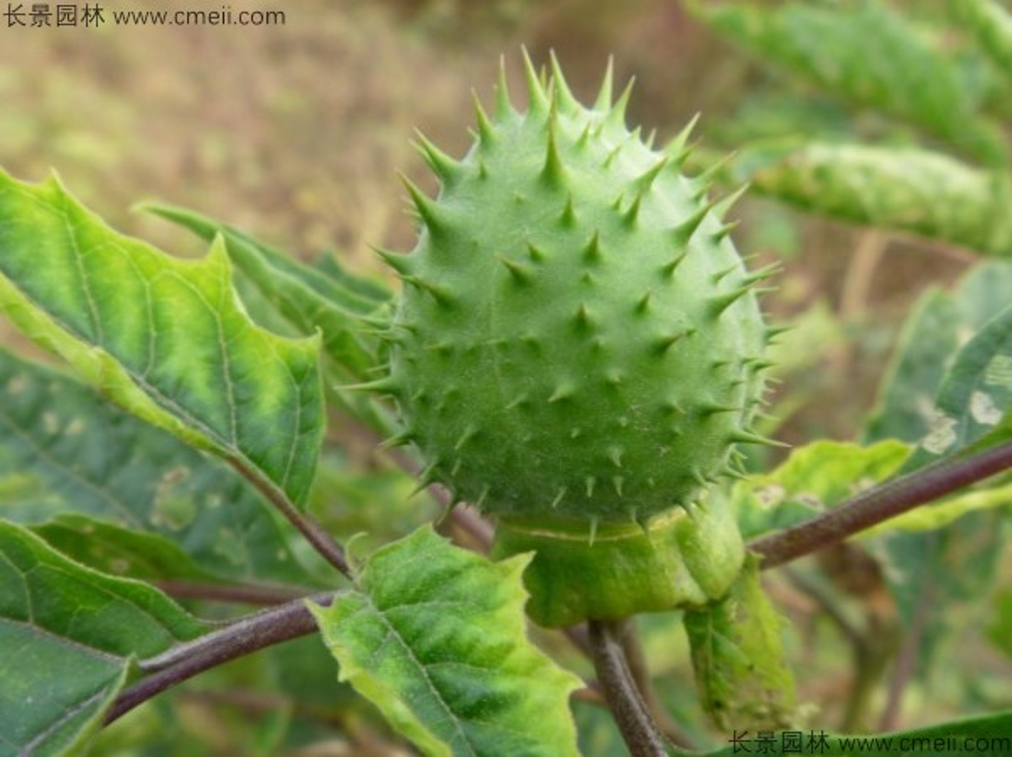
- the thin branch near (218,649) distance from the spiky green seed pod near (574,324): 4.3 centimetres.
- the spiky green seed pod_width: 3.2 centimetres.
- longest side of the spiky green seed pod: 4.8 centimetres.
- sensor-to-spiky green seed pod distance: 14.6 centimetres.
